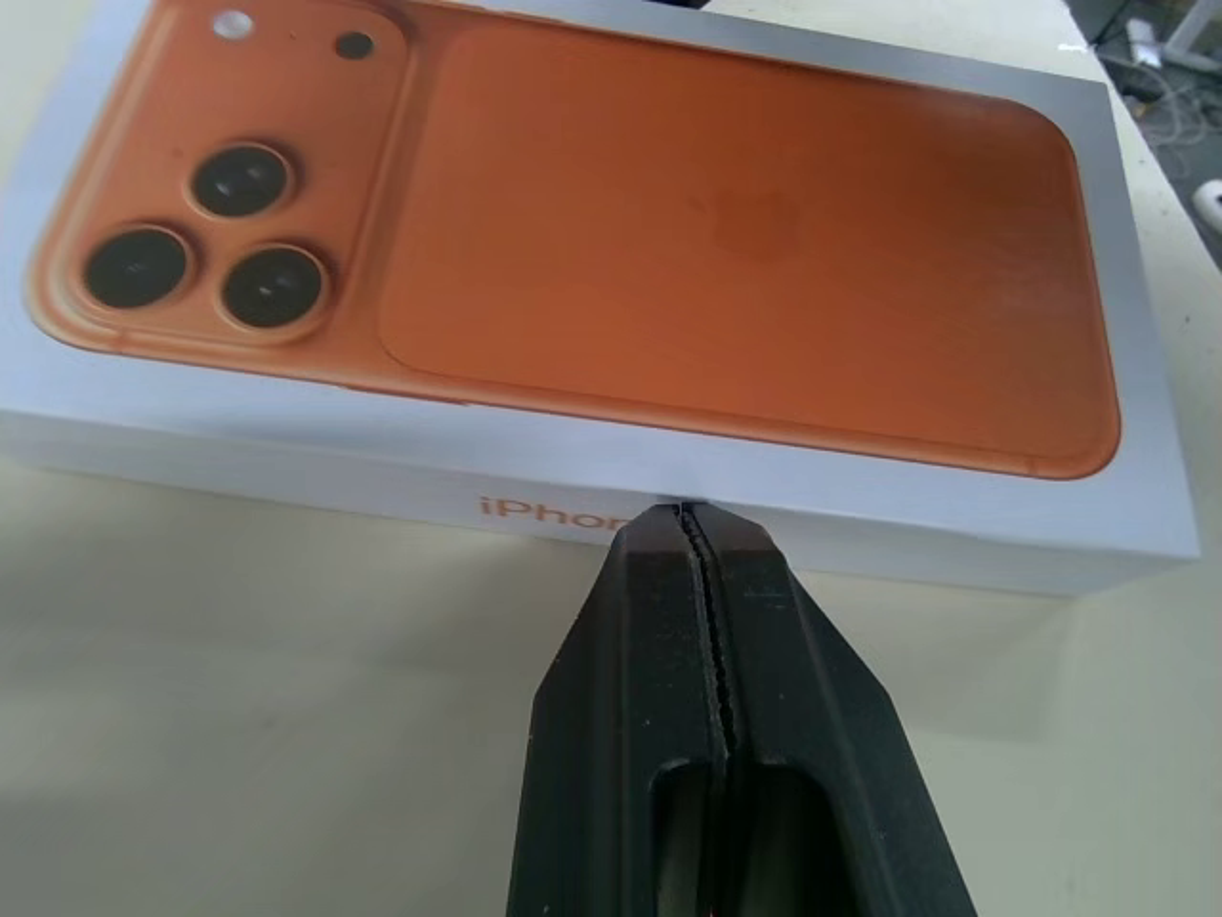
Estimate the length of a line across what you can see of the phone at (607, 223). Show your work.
Actual size ≈ 15.0 cm
Edges: (82, 156), (1095, 286)
Apparent size = √((1095 − 82)² + (286 − 156)²) = 1021 px
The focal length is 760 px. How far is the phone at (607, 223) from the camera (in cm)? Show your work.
Distance from the camera = focal length × actual size / apparent size = 760 × 15.0 / 1021 = 11.2 cm
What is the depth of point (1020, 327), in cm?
11.0
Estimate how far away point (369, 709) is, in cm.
10.4
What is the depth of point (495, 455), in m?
0.10
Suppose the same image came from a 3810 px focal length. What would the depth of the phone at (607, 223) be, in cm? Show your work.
Distance from the camera = focal length × actual size / apparent size = 3810 × 15.0 / 1021 = 56.0 cm
